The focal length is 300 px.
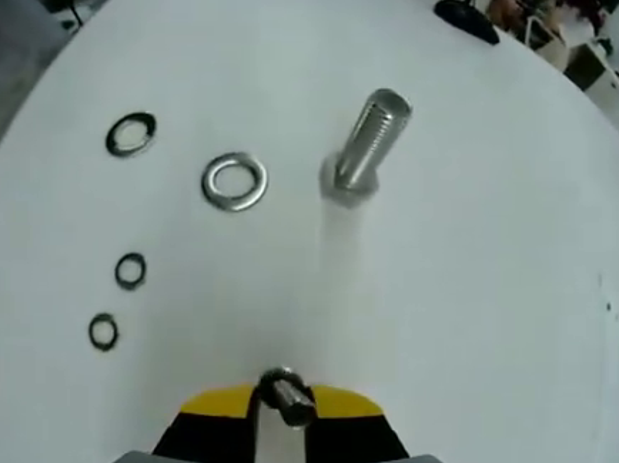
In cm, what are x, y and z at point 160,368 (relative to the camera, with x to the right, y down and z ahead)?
(-6.7, 6.2, 11.5)

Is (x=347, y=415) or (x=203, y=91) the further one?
(x=203, y=91)

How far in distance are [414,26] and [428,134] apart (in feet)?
0.600

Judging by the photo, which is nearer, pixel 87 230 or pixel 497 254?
pixel 87 230

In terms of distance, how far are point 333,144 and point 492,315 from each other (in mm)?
144

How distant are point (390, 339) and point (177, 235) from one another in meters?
0.118

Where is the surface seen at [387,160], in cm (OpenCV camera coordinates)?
(4.9, -4.4, 18.2)

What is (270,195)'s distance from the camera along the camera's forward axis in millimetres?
157

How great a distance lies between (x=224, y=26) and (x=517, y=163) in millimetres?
277

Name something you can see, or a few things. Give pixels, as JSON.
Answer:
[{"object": "small bolt", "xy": [287, 395]}]

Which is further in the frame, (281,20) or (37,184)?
(281,20)

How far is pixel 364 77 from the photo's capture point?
0.688 feet

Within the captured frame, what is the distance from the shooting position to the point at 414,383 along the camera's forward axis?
0.445 feet

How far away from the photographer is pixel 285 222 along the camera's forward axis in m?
0.153

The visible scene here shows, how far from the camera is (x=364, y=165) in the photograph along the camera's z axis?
139 millimetres

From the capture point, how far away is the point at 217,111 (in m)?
0.172

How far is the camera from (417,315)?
0.489 ft

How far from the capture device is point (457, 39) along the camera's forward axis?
0.945 feet
